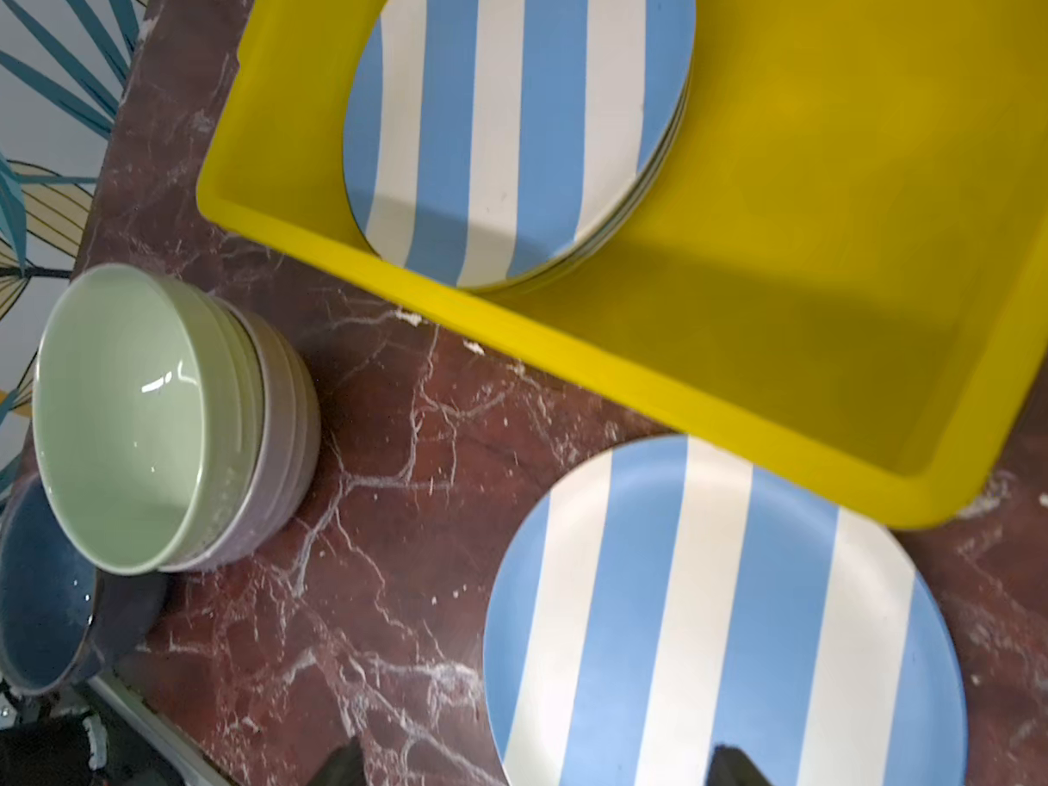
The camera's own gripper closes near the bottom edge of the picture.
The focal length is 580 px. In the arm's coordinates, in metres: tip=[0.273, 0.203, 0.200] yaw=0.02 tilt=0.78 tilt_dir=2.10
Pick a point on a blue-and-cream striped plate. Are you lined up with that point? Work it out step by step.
Blue-and-cream striped plate: at (710, 610)
Where the gripper would land if lowered vertically: (705, 639)
Error right in the image ≈ 0.003 m
Error up in the image ≈ 0.012 m
Image right, in the arm's axes = (cos(yaw), sin(yaw)) = (cos(0.02), sin(0.02)) = (1.000, 0.020)
Image up, in the arm's axes = (-sin(yaw), cos(yaw)) = (-0.020, 1.000)
Move = error right × image right + error up × image up = 0.003 × (1.000, 0.020) + 0.012 × (-0.020, 1.000) = (0.003, 0.012) m
New position = tip + move = (0.273, 0.203) + (0.003, 0.012) = (0.276, 0.215) m
Distance to move = √(0.003² + 0.012²) = 0.012 m
Lined up (within 0.02 m)? 0.012 < 0.02, so yes
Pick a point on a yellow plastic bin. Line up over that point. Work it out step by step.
Yellow plastic bin: at (945, 112)
Where the gripper would land if lowered vertically: (705, 639)
Error right in the image ≈ 0.111 m
Error up in the image ≈ 0.203 m
Image right, in the arm's axes = (cos(yaw), sin(yaw)) = (cos(0.02), sin(0.02)) = (1.000, 0.020)
Image up, in the arm's axes = (-sin(yaw), cos(yaw)) = (-0.020, 1.000)
Move = error right × image right + error up × image up = 0.111 × (1.000, 0.020) + 0.203 × (-0.020, 1.000) = (0.107, 0.205) m
New position = tip + move = (0.273, 0.203) + (0.107, 0.205) = (0.380, 0.408) m
Distance to move = √(0.107² + 0.205²) = 0.231 m
Lined up before moving (within 0.02 m)? 0.231 ≥ 0.02, so no
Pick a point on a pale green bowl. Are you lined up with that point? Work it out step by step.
Pale green bowl: at (146, 387)
Where the gripper would land if lowered vertically: (705, 639)
Error right in the image ≈ -0.312 m
Error up in the image ≈ 0.131 m
Image right, in the arm's axes = (cos(yaw), sin(yaw)) = (cos(0.02), sin(0.02)) = (1.000, 0.020)
Image up, in the arm's axes = (-sin(yaw), cos(yaw)) = (-0.020, 1.000)
Move = error right × image right + error up × image up = -0.312 × (1.000, 0.020) + 0.131 × (-0.020, 1.000) = (-0.315, 0.125) m
New position = tip + move = (0.273, 0.203) + (-0.315, 0.125) = (-0.042, 0.328) m
Distance to move = √((-0.315)² + 0.125²) = 0.339 m
Lined up (within 0.02 m)? 0.339 ≥ 0.02, so no
